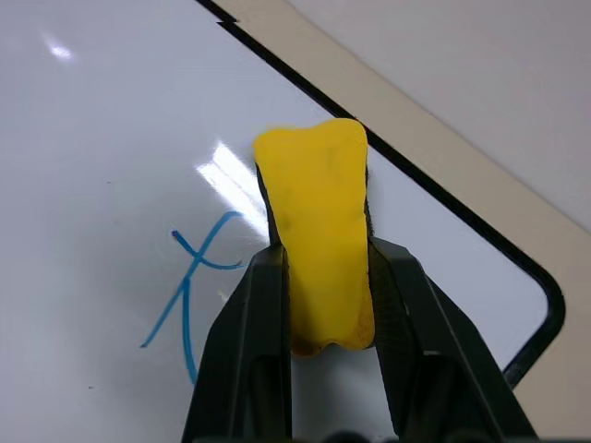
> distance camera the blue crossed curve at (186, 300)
13.0 centimetres
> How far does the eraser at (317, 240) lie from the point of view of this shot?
9.9 centimetres
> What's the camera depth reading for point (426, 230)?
13.5 centimetres
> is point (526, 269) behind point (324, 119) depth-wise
No
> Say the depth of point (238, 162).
14.5 centimetres
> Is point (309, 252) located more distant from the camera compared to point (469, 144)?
No
